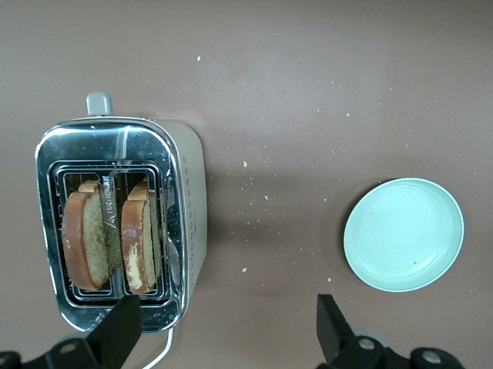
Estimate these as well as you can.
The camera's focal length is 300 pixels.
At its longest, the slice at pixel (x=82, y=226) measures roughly 10 cm.
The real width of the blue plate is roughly 20 cm.
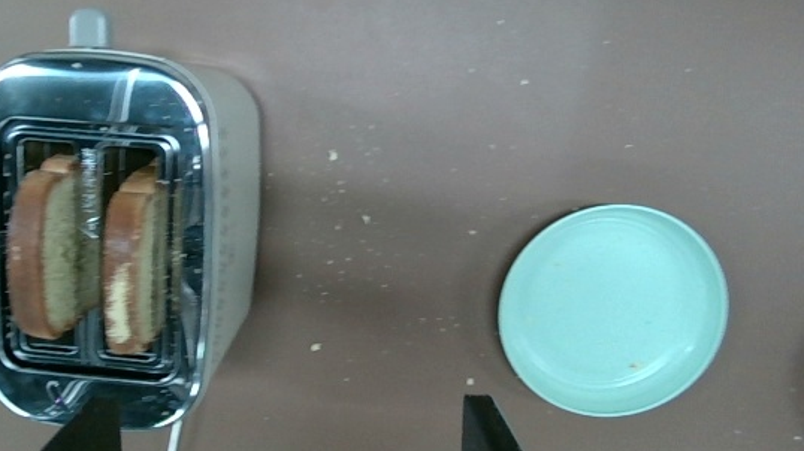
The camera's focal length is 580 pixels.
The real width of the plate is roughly 20 cm.
